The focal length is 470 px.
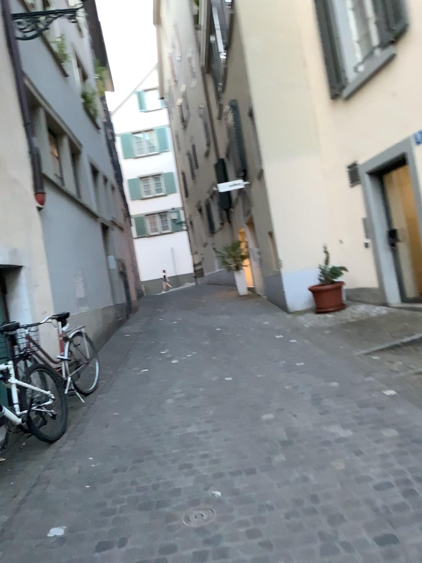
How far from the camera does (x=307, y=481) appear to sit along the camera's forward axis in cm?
259

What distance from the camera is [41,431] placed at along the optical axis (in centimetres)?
377

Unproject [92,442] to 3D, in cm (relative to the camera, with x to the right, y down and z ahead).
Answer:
(-92, 130, 365)

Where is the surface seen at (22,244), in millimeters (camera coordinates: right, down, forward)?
(-1882, -312, 4684)

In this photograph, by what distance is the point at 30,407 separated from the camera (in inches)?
143

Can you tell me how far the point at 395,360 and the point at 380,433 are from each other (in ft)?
5.26

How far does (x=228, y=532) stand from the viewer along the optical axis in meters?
2.26

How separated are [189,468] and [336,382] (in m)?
1.72

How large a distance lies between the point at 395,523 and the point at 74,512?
1.70 metres

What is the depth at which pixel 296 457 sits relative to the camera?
288 centimetres

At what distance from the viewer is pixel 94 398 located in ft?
16.0

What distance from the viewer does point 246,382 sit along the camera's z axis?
4.57 m

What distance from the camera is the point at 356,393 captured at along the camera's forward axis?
3797mm

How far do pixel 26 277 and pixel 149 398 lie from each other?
1734 mm

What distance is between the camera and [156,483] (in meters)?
2.83

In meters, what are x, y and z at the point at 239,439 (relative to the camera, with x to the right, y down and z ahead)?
(0.21, 1.15, 3.27)
